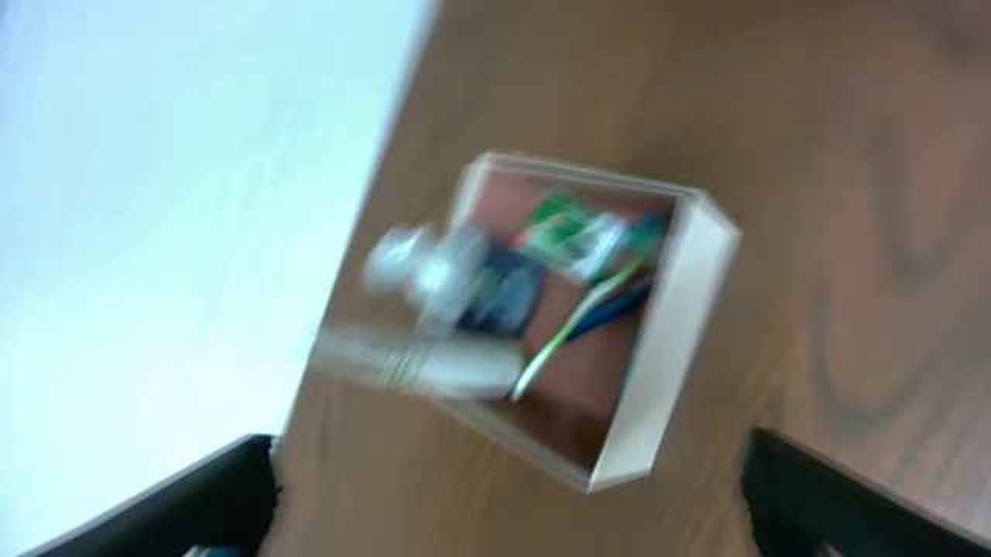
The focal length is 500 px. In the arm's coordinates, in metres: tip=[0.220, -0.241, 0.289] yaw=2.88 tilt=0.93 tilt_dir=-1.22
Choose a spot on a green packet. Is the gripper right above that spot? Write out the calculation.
Green packet: pixel (573, 237)
Spot straight below the gripper: (777, 426)
Offset right in the image: about -0.129 m
Offset up in the image: about 0.148 m
Image right, in the arm's axes = (cos(yaw), sin(yaw)) = (cos(2.88), sin(2.88)) = (-0.966, 0.259)
Image up, in the arm's axes = (-sin(yaw), cos(yaw)) = (-0.259, -0.966)
Move = offset right * image right + offset up * image up = -0.129 * (-0.966, 0.259) + 0.148 * (-0.259, -0.966) = (0.086, -0.176) m
Target = tip + move = (0.220, -0.241) + (0.086, -0.176) = (0.306, -0.417) m
Length of the move = sqrt(0.086^2 + (-0.176)^2) = 0.196 m
Lined up (within 0.02 m)? 0.196 >= 0.02, so no
